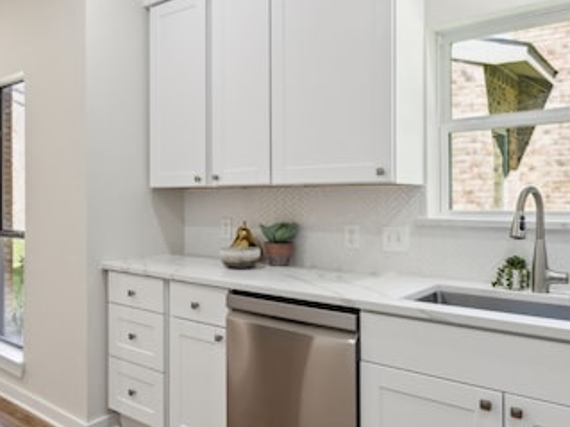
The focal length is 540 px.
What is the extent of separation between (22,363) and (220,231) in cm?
145

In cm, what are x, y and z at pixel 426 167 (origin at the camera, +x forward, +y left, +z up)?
(249, -61, 21)

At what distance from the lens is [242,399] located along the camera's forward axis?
2.26 metres

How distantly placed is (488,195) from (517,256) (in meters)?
0.31

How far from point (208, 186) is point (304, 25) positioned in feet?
3.18

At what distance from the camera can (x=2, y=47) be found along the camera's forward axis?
129 inches

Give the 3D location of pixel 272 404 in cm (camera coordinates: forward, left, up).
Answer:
(216, 6, -74)

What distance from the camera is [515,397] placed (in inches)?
66.4

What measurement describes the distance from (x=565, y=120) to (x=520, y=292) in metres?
0.71

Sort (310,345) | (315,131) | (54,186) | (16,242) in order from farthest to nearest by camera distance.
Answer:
(16,242), (54,186), (315,131), (310,345)

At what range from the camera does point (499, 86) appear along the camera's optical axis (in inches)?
96.5

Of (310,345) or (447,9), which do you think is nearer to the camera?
(310,345)

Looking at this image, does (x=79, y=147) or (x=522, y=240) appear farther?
(x=79, y=147)

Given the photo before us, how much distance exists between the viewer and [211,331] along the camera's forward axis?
94.7 inches

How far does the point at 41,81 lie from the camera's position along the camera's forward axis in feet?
9.76

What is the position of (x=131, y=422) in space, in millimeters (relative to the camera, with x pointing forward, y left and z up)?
(2823, 820, -1100)

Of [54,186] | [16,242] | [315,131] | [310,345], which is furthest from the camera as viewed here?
[16,242]

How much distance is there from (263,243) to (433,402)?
1.26m

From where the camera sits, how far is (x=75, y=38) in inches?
108

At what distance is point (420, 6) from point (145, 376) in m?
2.17

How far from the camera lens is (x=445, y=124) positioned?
2543mm

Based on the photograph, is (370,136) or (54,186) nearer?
(370,136)

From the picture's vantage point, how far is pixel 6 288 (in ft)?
11.8
